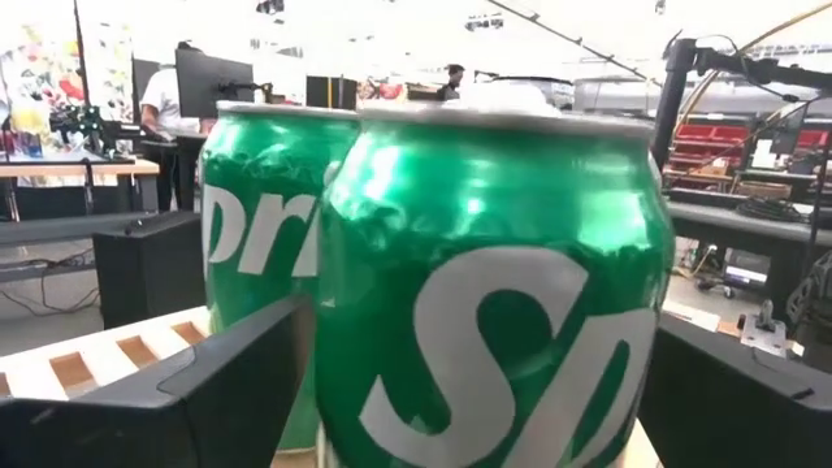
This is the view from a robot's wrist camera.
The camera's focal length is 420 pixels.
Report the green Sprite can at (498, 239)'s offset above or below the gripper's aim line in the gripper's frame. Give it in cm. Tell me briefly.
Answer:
3.5 cm up in the wrist view.
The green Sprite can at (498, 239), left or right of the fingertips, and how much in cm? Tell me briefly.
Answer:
Around 0.1 cm right.
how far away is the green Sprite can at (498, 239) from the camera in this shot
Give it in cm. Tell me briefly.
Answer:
Depth: 5.9 cm.
